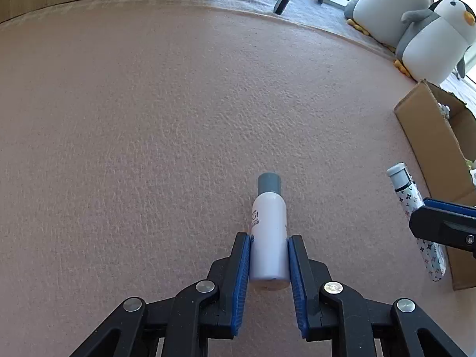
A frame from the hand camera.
Question: Do you know how wide the white bottle is in inches?
Answer: roughly 0.8 inches

Question: Now find how far the pink mat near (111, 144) is from the white bottle near (268, 238). Measure in inches.
Answer: 5.0 inches

Question: Guess how far the white bottle is from the lens. Measure in inches.
Answer: About 4.6 inches from the camera.

